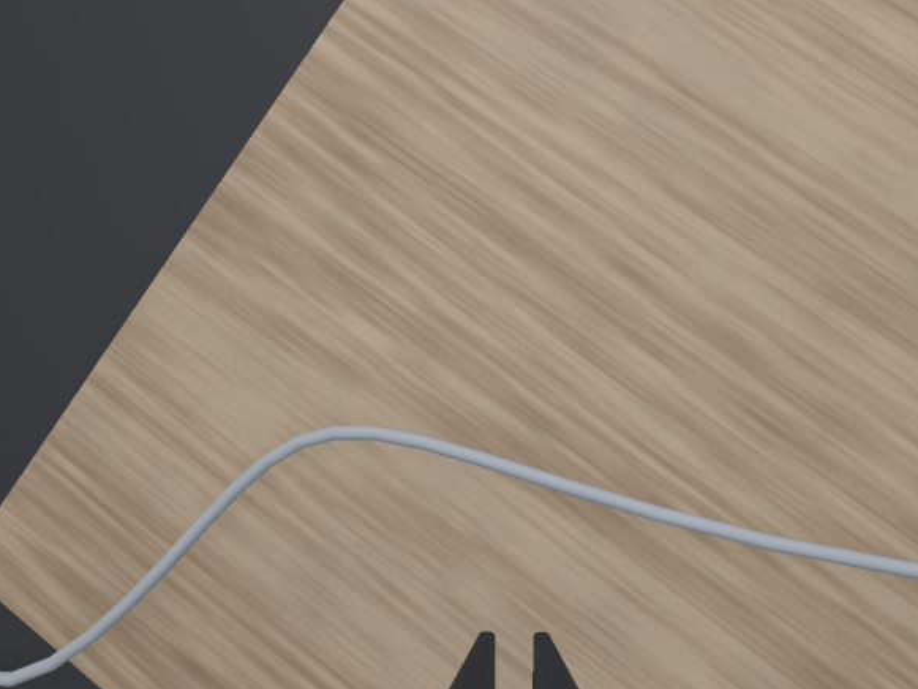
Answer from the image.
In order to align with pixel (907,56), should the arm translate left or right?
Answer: right
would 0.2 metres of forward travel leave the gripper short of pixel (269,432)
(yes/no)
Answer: No
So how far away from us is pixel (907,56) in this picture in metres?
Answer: 0.19
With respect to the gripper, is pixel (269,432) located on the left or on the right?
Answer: left
